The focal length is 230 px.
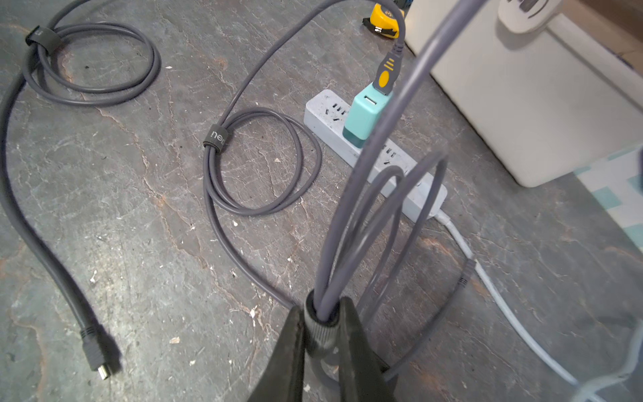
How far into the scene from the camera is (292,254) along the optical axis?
20.5cm

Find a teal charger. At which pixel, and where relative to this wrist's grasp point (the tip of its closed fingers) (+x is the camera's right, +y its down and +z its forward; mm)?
(364, 118), offset (43, -116, 110)

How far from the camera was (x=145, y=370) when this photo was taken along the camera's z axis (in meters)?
0.152

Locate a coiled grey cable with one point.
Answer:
[348, 225]

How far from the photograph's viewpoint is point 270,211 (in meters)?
0.214

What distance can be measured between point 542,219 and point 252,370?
1.215ft

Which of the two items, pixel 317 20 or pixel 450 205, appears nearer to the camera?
pixel 450 205

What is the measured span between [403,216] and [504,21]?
0.222m

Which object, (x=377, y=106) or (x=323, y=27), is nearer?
(x=377, y=106)

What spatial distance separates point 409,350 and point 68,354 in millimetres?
247

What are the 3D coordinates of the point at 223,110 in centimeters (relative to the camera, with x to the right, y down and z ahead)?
(-10.5, -8.9, 25.5)

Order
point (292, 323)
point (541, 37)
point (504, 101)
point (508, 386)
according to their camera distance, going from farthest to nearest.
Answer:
1. point (504, 101)
2. point (541, 37)
3. point (508, 386)
4. point (292, 323)

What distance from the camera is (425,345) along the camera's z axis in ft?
0.645

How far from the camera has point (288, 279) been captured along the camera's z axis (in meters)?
0.195

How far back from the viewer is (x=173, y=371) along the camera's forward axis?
6.08 inches

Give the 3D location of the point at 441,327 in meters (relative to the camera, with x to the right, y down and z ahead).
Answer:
(0.115, 0.113, 0.207)

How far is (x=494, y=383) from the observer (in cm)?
19.6

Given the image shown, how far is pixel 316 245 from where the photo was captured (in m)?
0.213

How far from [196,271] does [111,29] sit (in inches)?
11.49
